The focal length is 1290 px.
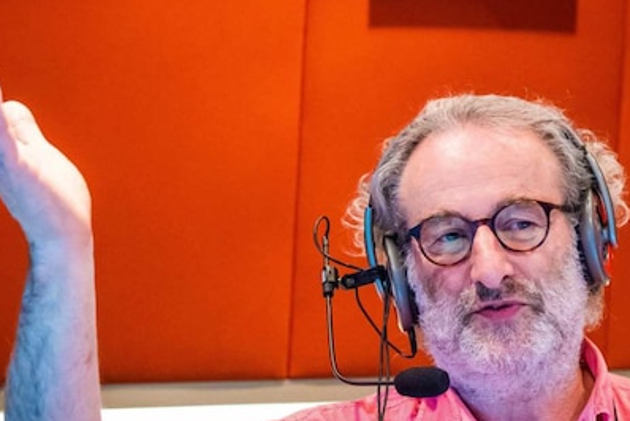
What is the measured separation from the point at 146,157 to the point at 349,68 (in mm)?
459

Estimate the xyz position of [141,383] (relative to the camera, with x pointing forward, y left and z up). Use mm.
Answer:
(2673, 351, -352)

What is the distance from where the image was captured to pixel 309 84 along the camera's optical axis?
268 centimetres

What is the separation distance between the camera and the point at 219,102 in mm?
2618

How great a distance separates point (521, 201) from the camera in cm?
170

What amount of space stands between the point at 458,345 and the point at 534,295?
12 cm

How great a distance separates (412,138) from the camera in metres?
1.82

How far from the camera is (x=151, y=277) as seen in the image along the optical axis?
8.67ft

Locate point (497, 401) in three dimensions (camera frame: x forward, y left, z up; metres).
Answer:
(1.72, -0.24, -0.25)

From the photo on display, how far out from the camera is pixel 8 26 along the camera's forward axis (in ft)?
8.16

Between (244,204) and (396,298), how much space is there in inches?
39.0

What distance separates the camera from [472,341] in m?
1.67

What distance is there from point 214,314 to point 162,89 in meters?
0.48

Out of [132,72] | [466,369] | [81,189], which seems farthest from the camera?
[132,72]

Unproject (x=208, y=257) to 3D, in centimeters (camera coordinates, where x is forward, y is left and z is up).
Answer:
(267, 22, -9)

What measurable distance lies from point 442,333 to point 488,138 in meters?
0.27

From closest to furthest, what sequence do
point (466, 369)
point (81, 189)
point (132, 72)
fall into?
point (81, 189) → point (466, 369) → point (132, 72)

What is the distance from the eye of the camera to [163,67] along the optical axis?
2578mm

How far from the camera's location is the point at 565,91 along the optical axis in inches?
110

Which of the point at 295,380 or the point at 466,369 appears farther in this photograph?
the point at 295,380

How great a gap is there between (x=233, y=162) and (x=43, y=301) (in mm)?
1343

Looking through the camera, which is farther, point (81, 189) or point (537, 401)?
point (537, 401)

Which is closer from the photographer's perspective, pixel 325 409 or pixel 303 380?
pixel 325 409
